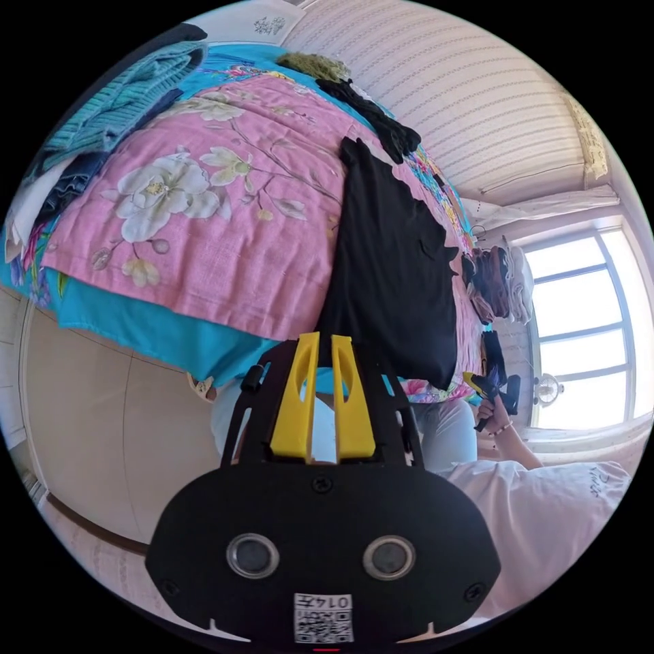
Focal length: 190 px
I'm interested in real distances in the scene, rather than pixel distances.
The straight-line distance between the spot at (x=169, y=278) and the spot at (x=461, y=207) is 252.1 cm.
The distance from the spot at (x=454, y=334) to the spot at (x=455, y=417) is 33.7 cm.
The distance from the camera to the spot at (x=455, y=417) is 62.2 cm.
